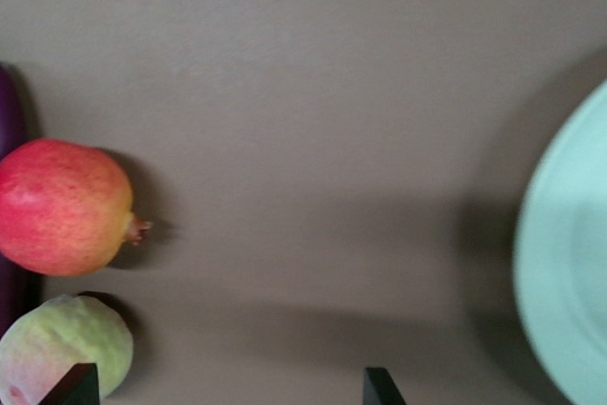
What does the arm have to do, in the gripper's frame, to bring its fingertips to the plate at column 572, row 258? 17.3 cm to the right, 2.6 cm up and 7.2 cm forward
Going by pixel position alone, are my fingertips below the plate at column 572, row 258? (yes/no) yes
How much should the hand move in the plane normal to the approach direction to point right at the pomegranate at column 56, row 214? 9.1 cm to the left and 5.1 cm up
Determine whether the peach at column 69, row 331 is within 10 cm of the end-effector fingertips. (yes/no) no
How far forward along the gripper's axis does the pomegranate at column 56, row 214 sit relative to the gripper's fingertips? 6.5 cm
